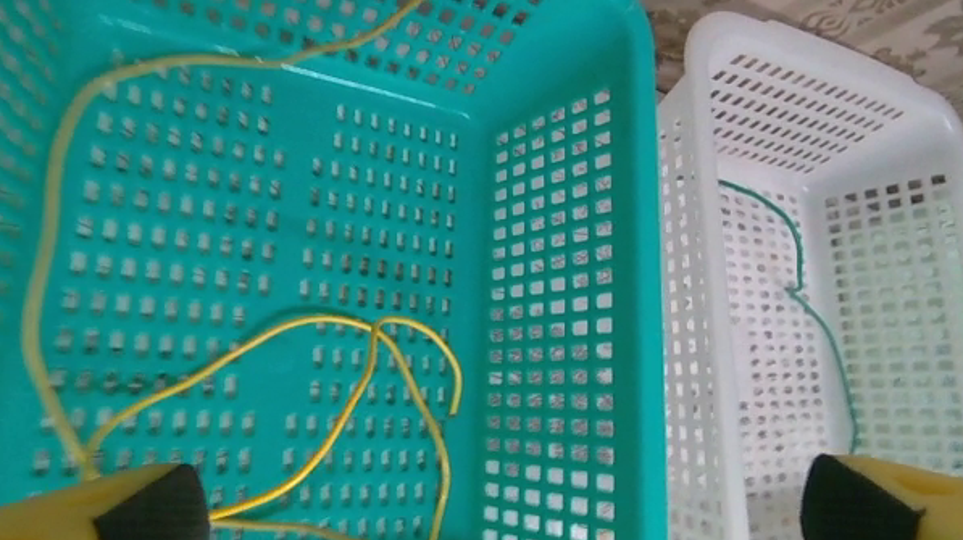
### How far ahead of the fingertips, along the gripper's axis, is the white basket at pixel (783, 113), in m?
0.330

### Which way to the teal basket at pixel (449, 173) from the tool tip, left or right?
left

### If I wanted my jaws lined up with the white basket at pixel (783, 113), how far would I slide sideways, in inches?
right: 7.2

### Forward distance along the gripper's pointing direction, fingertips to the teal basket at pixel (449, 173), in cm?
25.5

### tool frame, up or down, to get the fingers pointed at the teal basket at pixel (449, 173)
down

